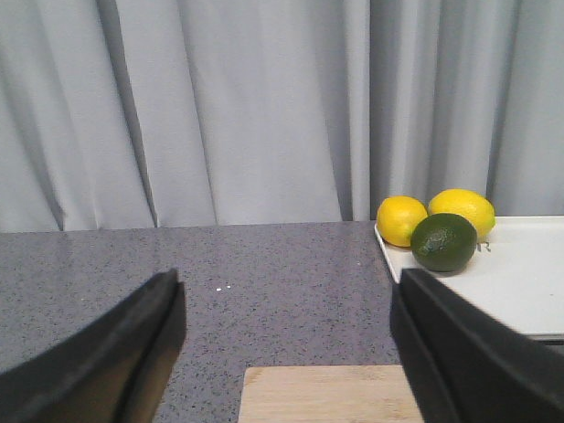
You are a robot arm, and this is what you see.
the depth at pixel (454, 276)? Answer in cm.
Approximately 52 cm.

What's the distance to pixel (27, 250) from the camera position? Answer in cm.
It's about 61 cm away.

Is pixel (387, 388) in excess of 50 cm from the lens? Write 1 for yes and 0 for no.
0

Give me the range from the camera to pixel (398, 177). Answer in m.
Close to 0.68 m.

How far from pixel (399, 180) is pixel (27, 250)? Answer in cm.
Around 53 cm, point to point.

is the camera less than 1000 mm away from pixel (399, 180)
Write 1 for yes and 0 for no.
1

